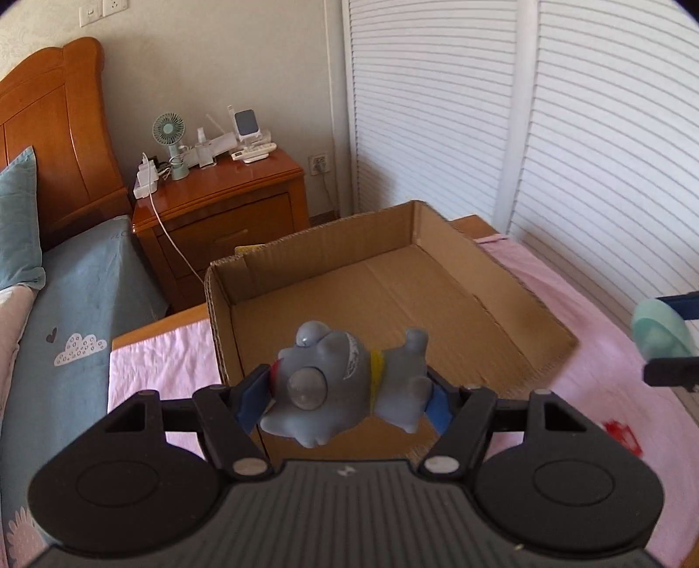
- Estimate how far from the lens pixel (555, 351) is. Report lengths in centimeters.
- 23 cm
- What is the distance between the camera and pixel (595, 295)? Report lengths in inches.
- 19 in
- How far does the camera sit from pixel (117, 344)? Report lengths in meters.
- 0.33 m
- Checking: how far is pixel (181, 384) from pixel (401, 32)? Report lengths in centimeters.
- 96 cm
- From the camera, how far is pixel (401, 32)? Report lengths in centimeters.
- 68 cm
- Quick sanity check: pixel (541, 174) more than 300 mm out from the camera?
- yep
